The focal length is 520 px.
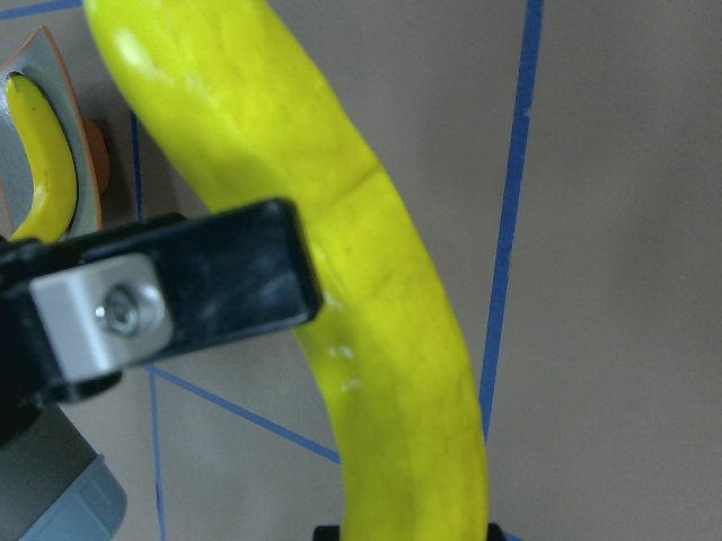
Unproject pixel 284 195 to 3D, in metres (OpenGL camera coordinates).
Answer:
(-0.015, 0.014, -0.099)

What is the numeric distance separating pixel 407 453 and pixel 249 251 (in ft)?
0.182

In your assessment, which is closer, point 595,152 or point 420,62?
point 595,152

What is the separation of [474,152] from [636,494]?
23.3 centimetres

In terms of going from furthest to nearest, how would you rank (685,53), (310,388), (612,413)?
(310,388) → (612,413) → (685,53)

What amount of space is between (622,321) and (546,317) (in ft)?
0.141

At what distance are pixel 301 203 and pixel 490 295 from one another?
0.874 feet

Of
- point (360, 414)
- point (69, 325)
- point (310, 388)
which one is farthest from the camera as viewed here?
point (310, 388)

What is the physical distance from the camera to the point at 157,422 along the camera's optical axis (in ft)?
2.042

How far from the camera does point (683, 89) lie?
26.3cm

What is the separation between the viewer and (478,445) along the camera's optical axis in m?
0.120

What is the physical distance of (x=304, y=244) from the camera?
0.090 metres

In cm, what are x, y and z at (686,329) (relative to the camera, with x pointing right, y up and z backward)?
(17.7, -3.3, -28.3)

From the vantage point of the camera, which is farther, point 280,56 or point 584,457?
point 584,457

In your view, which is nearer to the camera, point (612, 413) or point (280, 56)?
point (280, 56)

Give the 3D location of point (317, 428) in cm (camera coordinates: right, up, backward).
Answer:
(-3.9, -14.4, -46.6)

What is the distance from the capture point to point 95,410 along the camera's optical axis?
71.2 centimetres

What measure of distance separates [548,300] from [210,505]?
46.7cm

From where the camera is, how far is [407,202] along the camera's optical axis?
14.46 inches

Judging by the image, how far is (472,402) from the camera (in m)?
0.118

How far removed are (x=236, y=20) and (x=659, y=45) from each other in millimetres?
251

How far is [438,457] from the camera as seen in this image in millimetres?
111

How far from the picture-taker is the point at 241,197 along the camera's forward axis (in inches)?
4.04
